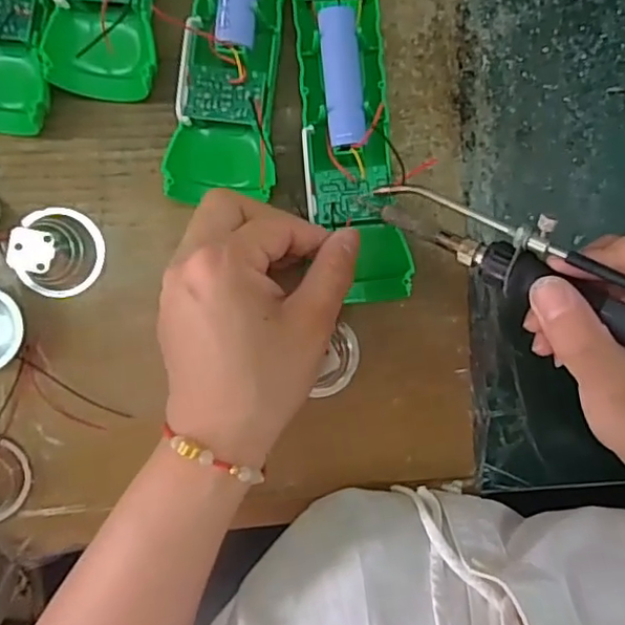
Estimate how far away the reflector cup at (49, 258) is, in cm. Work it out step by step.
Endpoints: (5, 252), (106, 252)
Actual size ≈ 4.9 cm
Apparent size = 106 - 5 = 101 px
Focal length ≈ 640 px
Depth = focal length * actual size / apparent size = 640 * 4.9 / 101 = 31.0 cm
